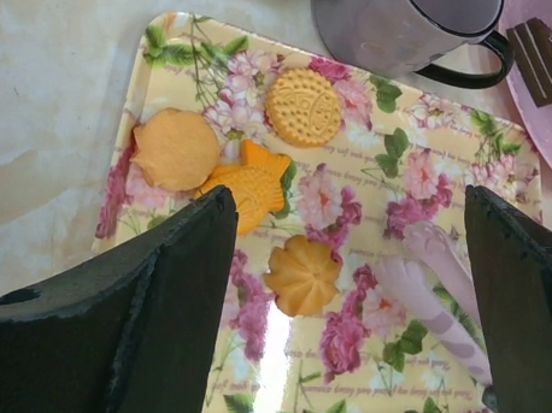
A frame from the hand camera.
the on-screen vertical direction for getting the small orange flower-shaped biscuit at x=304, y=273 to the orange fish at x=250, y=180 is up
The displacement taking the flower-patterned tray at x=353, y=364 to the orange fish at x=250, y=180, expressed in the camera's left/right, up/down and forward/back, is 5.4 cm left, 10.5 cm up and 2.1 cm back.
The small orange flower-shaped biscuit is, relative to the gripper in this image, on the left.
